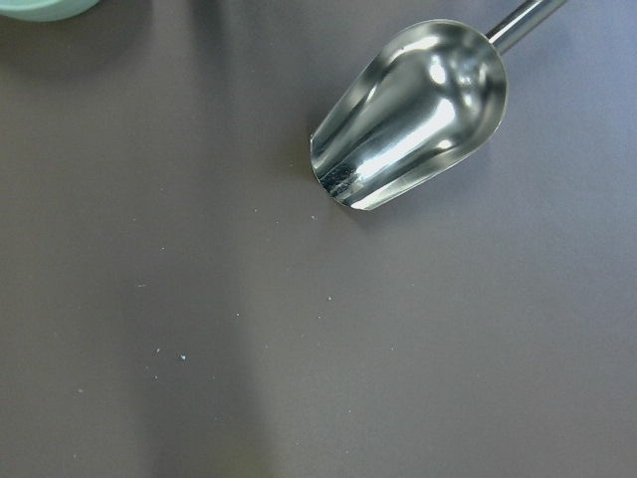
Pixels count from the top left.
Q1. The metal scoop at pixel 409,114 from pixel 221,24, distance in cm? Leave out the unit. Don't guess: give "missing" if it isn't shown.
A1. 16.0

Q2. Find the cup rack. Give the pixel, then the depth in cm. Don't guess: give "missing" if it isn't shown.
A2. missing

Q3. How far does the camera sit from pixel 117,210 in cm? Leave out the unit.
A3. 34.6

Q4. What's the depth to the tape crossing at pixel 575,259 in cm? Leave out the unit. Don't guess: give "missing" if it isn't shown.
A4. missing

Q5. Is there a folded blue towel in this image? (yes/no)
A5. No

